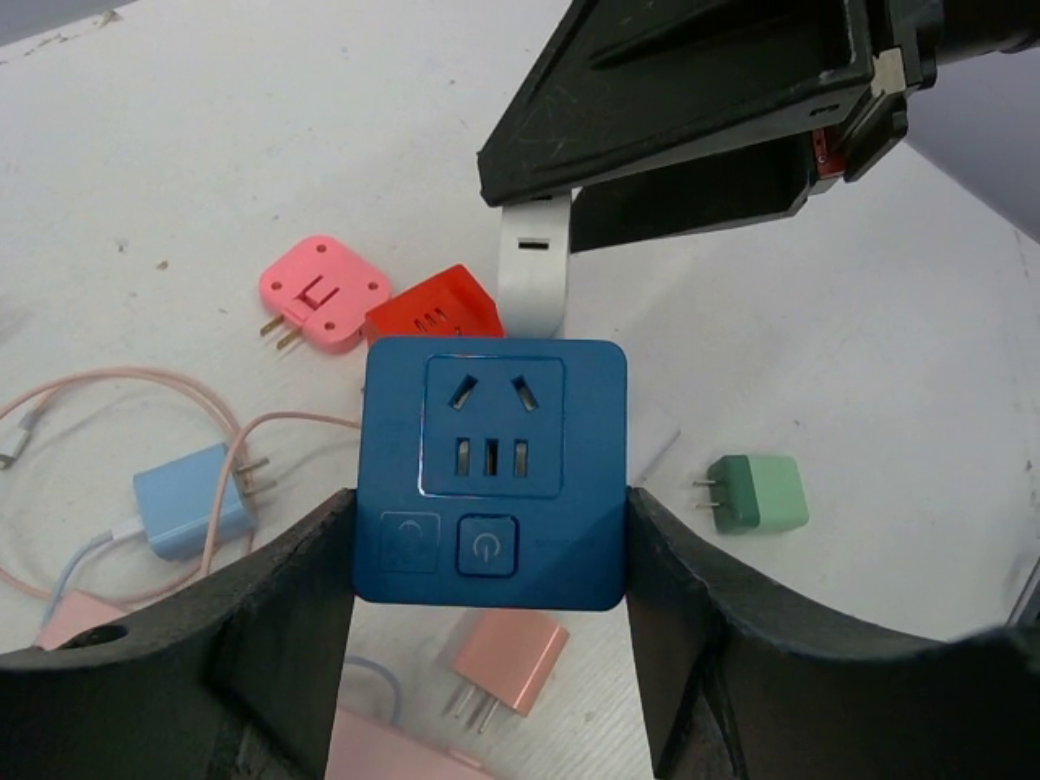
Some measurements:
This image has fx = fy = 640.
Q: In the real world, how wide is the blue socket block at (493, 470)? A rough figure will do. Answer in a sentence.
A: The real-world width of the blue socket block at (493, 470) is close to 6 centimeters.
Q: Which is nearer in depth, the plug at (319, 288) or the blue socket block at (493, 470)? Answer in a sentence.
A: Of the plug at (319, 288) and the blue socket block at (493, 470), the one in front from the camera's view is the blue socket block.
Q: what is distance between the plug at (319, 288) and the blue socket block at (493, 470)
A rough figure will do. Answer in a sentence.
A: The distance separating the plug at (319, 288) and the blue socket block at (493, 470) is roughly 26 centimeters.
